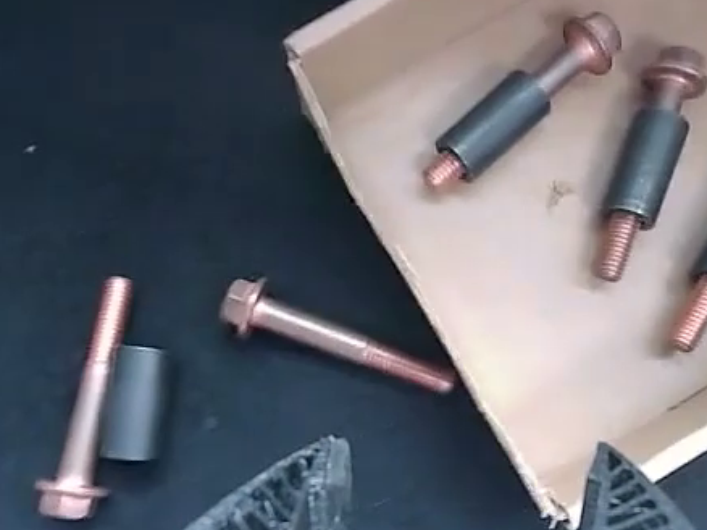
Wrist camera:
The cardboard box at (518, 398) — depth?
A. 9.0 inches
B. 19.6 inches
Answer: A
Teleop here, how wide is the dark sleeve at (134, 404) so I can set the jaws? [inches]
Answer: 0.6 inches
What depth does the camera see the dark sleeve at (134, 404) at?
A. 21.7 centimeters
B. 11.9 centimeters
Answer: A
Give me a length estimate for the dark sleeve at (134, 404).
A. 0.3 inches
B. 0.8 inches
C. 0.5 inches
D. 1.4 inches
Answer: D
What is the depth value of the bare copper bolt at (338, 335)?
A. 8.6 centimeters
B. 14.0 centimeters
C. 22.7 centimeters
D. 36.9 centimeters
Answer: C
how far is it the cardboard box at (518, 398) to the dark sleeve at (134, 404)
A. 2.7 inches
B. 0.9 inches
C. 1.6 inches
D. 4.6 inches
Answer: D
